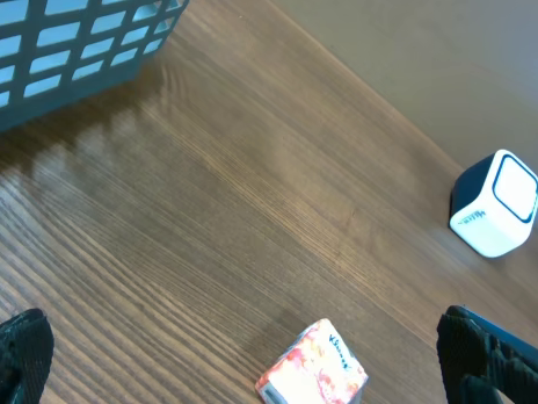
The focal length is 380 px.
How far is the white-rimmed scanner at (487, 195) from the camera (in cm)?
49.7
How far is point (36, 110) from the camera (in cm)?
28.0
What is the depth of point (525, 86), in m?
0.534
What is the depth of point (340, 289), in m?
0.352
